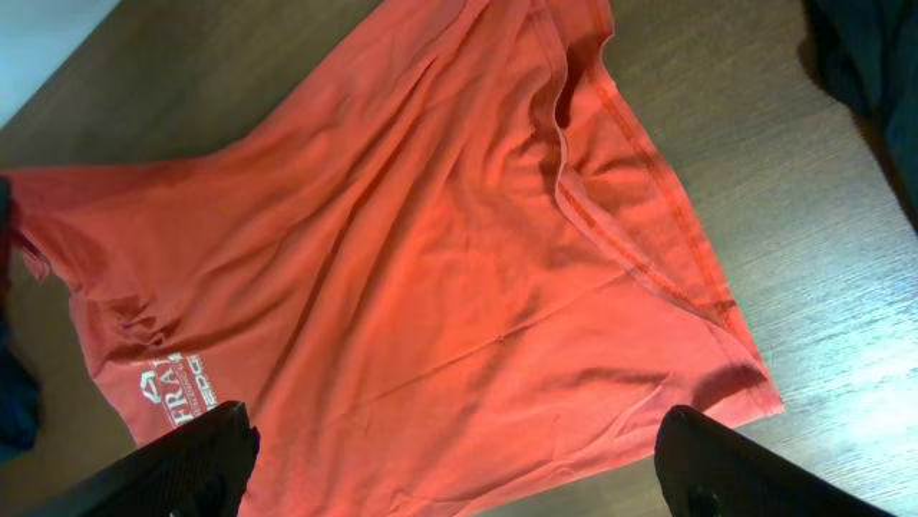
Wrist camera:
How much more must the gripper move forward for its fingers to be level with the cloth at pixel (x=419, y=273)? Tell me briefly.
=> 302mm in the pointing direction.
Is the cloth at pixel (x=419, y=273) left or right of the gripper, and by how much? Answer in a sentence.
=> It comes to 34mm left.
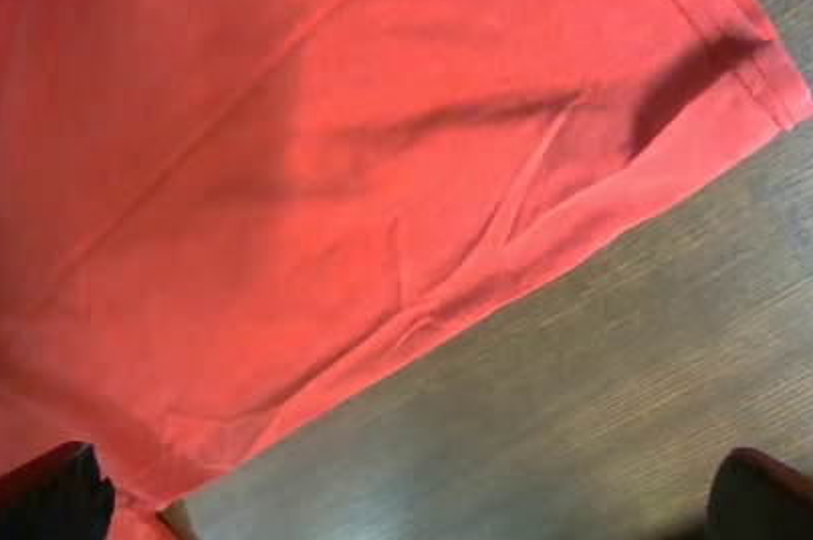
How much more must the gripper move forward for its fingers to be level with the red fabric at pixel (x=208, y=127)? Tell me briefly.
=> 234mm in the pointing direction.
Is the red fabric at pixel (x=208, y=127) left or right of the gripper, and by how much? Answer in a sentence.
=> It comes to 97mm left.
